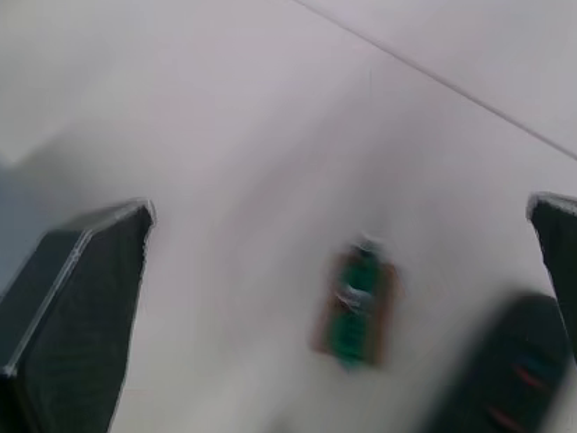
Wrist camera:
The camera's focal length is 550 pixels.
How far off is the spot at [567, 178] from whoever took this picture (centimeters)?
22.8 cm
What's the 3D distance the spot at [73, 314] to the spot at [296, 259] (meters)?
0.163 m
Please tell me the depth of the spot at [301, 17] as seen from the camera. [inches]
11.4 in
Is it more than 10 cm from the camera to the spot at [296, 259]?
yes
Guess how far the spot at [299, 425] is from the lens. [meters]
0.205 m
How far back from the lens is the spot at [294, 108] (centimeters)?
26.4 cm
